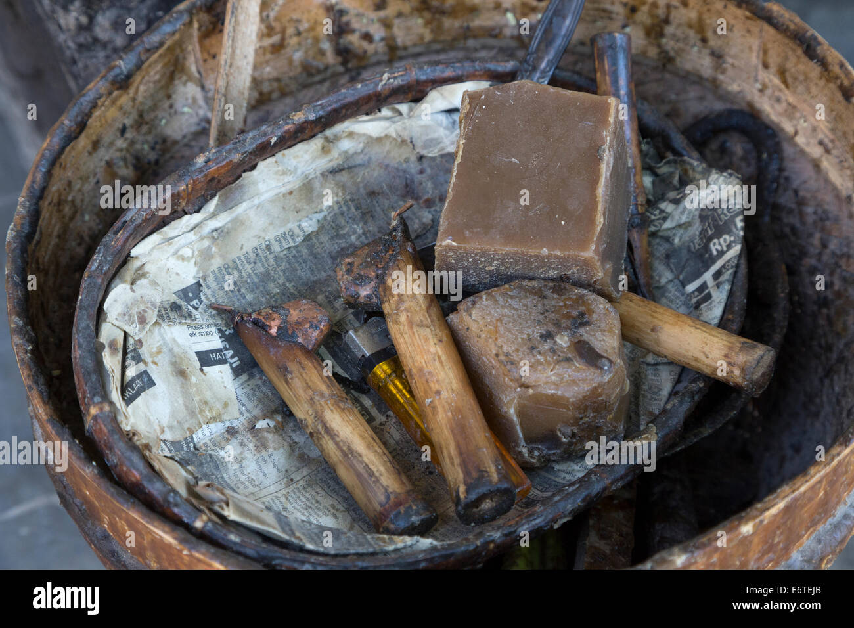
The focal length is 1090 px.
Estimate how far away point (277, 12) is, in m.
0.523
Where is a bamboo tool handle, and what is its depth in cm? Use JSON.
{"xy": [430, 372], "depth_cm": 42.2}
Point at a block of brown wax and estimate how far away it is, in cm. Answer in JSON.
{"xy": [537, 190], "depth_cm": 43.4}
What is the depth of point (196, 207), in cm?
47.0
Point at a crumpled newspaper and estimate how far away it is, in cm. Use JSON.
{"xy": [298, 256], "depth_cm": 49.6}
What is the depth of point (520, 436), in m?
0.432
